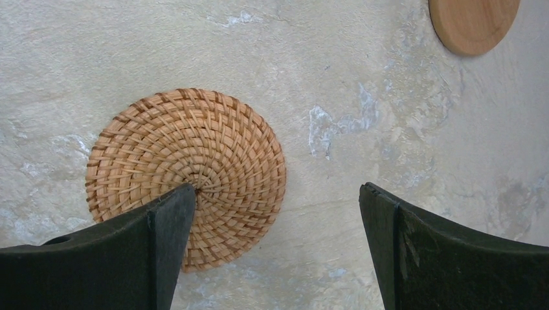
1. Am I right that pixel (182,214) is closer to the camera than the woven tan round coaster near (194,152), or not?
Yes.
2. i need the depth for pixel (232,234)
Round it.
17 cm.
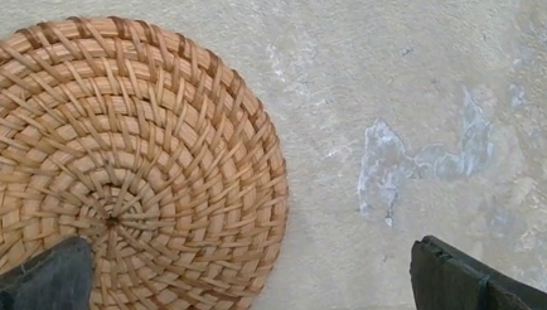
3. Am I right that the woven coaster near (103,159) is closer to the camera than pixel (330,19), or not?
Yes.
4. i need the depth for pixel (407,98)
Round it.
19 cm.
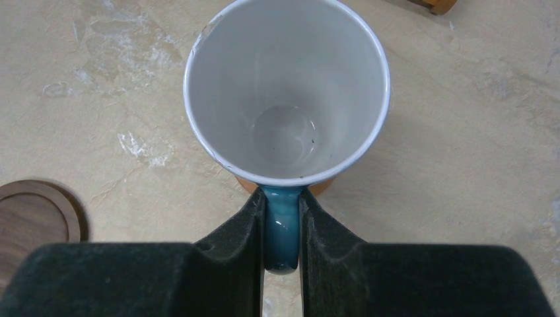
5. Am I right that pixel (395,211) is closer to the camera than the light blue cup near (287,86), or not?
No.
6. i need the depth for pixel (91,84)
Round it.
23 cm.
